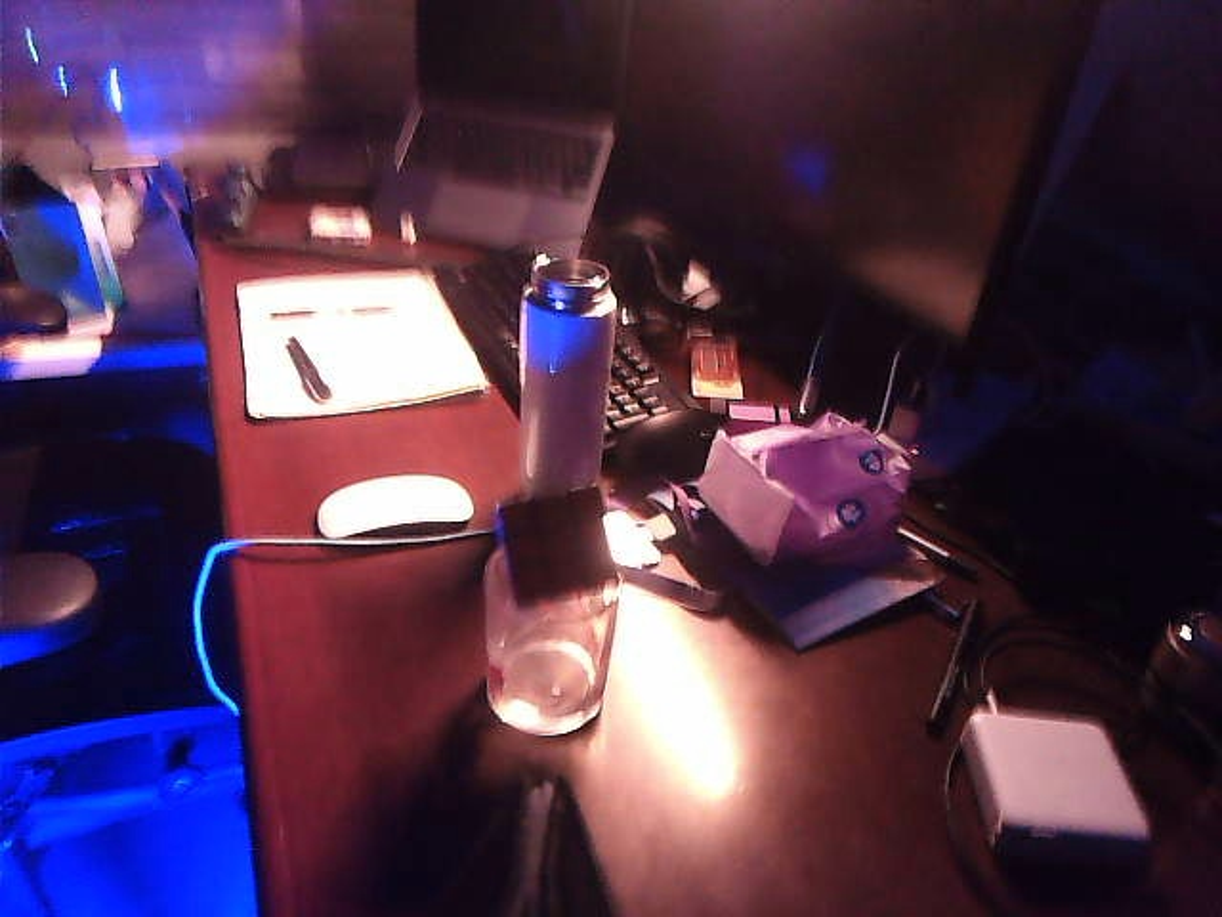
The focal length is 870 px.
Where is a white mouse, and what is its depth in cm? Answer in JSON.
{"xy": [379, 505], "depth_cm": 66.5}
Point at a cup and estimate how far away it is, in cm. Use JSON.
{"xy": [548, 644], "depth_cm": 47.6}
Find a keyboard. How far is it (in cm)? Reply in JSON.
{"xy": [482, 291], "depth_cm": 102.0}
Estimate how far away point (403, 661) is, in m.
0.548
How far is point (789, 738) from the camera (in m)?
0.523
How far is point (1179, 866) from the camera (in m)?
0.467
